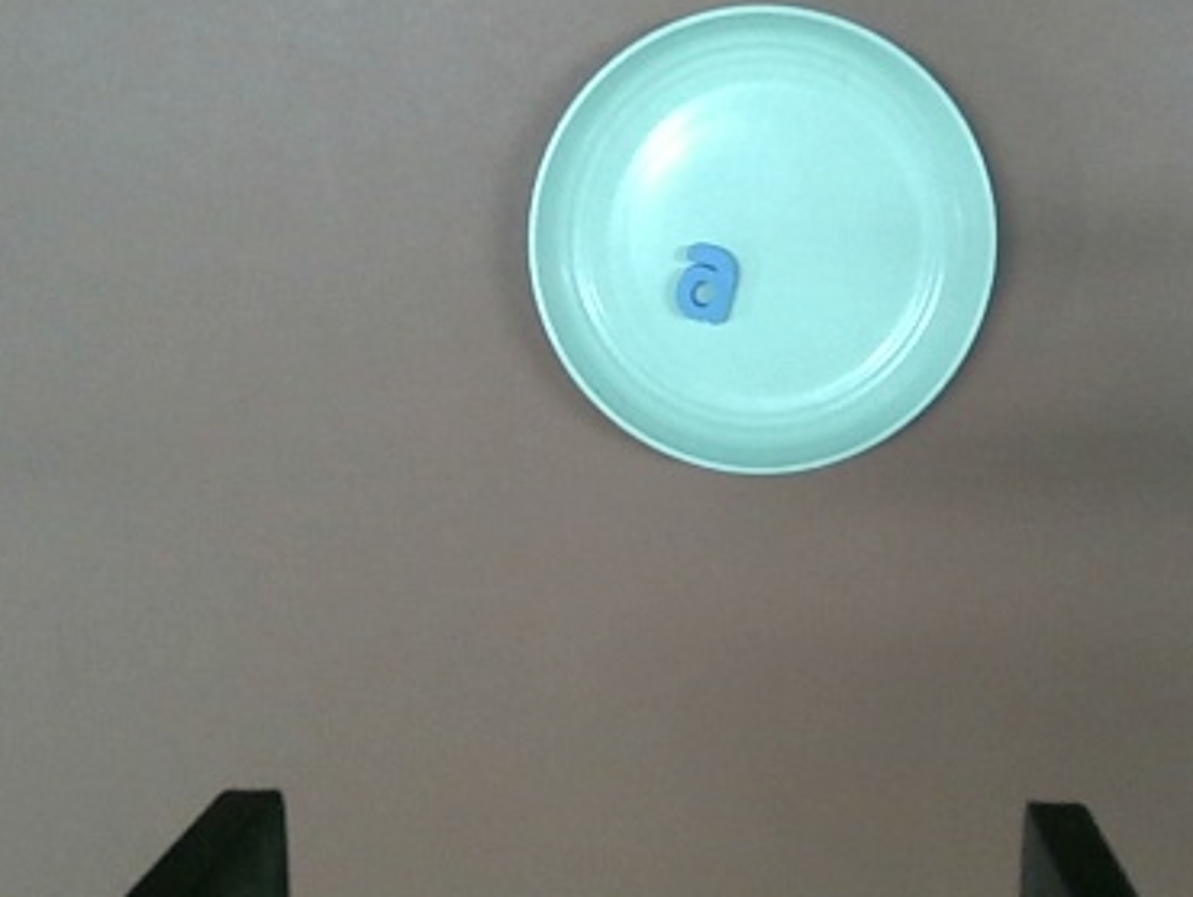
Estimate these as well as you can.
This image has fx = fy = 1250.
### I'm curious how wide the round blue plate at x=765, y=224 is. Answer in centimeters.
19.9 cm

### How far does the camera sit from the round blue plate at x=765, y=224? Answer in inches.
21.8 in from the camera.

